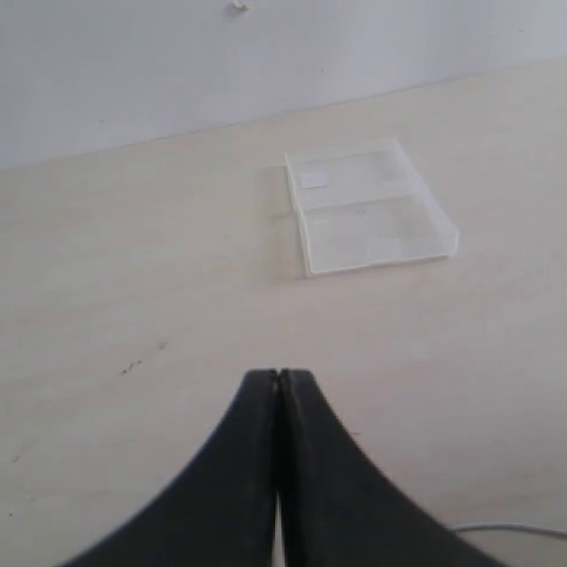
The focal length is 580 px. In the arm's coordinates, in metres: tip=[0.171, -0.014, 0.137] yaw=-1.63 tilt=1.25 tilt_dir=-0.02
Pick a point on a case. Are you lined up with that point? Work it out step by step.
Case: at (367, 219)
Where the gripper would land if it went straight down: below the picture
Gap right in the picture ≈ 0.054 m
Gap up in the picture ≈ 0.321 m
Picture right, in the arm's axes = (cos(yaw), sin(yaw)) = (cos(-1.63), sin(-1.63)) = (-0.059, -0.998)
Picture up, in the arm's axes = (-sin(yaw), cos(yaw)) = (0.998, -0.059)
Move = gap right × picture right + gap up × picture up = 0.054 × (-0.059, -0.998) + 0.321 × (0.998, -0.059) = (0.317, -0.073) m
New position = tip + move = (0.171, -0.014) + (0.317, -0.073) = (0.488, -0.087) m
Length of the move = √(0.317² + (-0.073)²) = 0.325 m
Lined up (within 0.02 m)? 0.325 ≥ 0.02, so no
